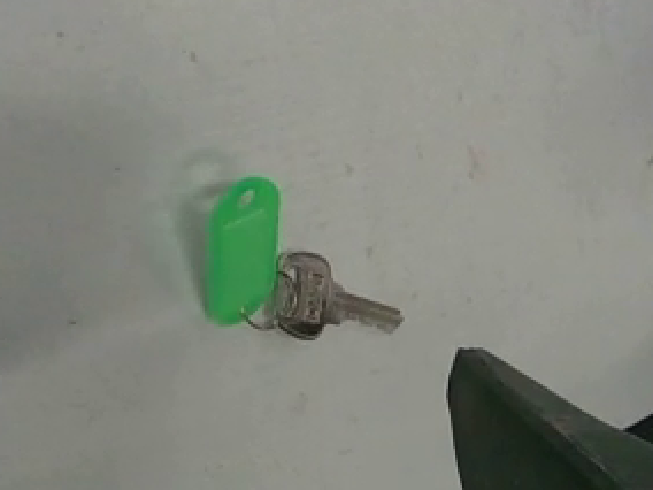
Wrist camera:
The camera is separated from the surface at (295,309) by 26cm.
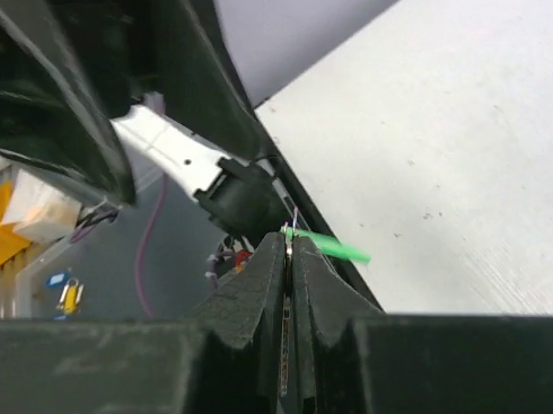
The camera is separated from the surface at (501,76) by 58cm.
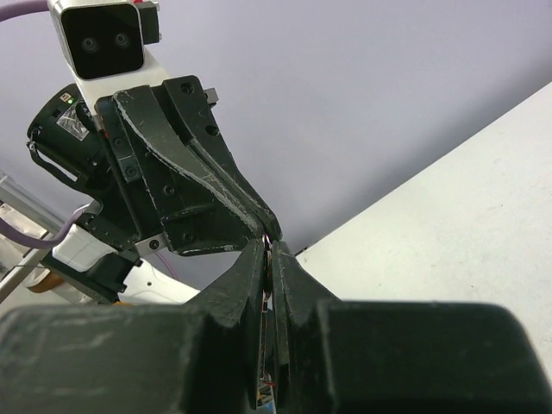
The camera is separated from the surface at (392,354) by 3cm.
